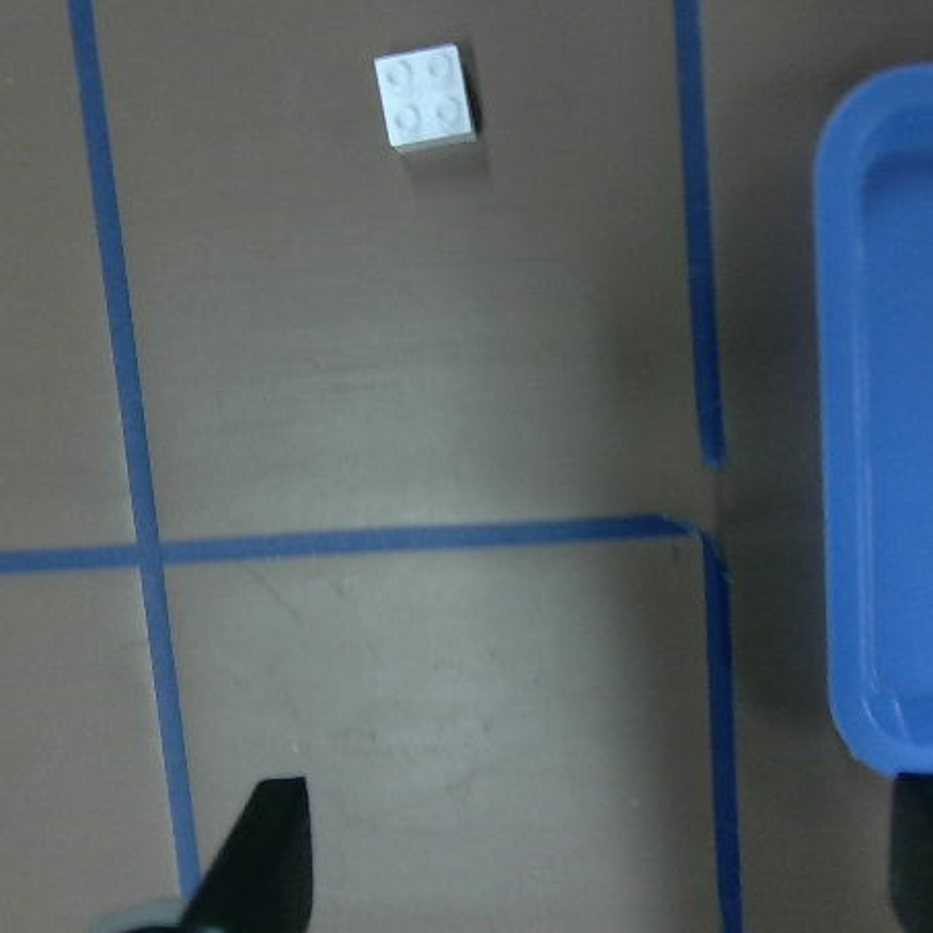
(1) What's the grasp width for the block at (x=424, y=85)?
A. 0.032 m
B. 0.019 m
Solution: A.
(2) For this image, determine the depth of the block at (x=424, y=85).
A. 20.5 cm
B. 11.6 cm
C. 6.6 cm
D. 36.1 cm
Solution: D.
